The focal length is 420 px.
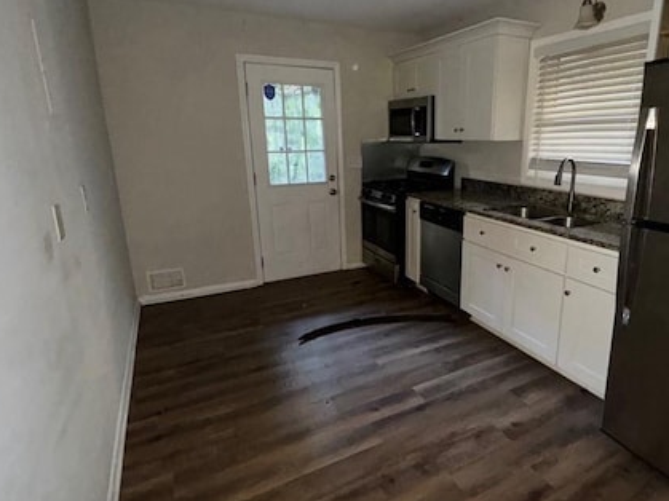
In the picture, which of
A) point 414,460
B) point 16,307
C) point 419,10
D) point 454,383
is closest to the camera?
point 16,307

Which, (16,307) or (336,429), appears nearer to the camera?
(16,307)

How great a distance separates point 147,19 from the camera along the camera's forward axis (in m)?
3.40

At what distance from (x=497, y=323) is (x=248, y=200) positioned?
96.5 inches

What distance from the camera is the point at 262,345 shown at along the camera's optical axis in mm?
3022

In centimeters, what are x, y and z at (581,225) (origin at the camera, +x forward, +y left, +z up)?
(229, -148, 15)

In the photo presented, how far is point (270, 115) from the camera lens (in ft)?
12.7

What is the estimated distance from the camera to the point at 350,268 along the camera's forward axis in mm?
4509

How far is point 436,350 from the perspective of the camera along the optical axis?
2.76m

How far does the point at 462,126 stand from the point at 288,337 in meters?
2.12

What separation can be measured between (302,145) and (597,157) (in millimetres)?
2564

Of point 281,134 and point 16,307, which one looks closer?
point 16,307

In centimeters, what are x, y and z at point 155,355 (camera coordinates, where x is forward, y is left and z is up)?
(300, 113, -68)

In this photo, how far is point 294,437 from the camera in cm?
211

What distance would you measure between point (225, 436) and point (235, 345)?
3.04 ft

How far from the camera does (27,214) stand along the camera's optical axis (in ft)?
4.39

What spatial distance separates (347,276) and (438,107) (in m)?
1.85

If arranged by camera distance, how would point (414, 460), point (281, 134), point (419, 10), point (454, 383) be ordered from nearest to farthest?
point (414, 460) → point (454, 383) → point (419, 10) → point (281, 134)

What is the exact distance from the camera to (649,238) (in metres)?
1.52

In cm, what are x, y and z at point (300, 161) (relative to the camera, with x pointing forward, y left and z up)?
(409, 28, 85)

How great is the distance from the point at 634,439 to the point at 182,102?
3782mm

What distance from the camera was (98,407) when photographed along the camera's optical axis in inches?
73.3

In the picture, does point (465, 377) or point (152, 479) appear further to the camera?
point (465, 377)
